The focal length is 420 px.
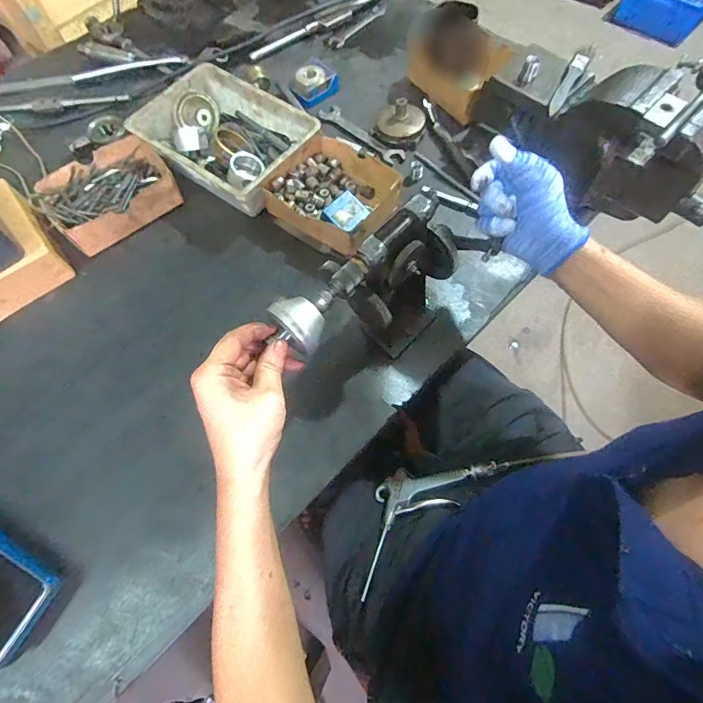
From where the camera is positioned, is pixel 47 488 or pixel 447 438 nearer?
pixel 47 488

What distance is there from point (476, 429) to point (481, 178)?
1.081 ft

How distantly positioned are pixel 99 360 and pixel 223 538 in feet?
1.179

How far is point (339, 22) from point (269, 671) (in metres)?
1.009

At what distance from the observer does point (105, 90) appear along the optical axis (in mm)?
749

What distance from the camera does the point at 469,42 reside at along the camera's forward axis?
69.4 centimetres

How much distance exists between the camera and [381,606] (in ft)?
1.588

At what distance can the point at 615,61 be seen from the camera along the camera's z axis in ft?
6.078

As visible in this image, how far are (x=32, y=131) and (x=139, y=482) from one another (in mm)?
681

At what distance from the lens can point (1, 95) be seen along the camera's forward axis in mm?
765

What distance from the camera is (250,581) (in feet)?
0.953

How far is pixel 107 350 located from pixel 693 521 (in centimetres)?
60.0

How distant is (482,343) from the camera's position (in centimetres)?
117.4

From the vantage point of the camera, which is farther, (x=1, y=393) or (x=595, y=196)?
(x=595, y=196)

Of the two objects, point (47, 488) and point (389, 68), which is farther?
point (389, 68)

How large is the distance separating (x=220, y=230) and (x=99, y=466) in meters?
0.350

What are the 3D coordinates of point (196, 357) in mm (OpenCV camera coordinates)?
(-198, 7, 538)

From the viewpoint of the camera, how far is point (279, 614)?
0.297 metres

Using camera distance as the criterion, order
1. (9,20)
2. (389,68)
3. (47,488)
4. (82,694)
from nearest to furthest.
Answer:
(82,694) → (47,488) → (389,68) → (9,20)

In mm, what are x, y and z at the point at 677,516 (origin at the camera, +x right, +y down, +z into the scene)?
(156, 79, 201)

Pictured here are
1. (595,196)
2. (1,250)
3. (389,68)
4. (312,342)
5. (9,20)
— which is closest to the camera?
(312,342)

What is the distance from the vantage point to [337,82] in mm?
716

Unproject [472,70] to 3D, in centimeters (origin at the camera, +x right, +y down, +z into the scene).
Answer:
(20.4, -47.3, 70.8)
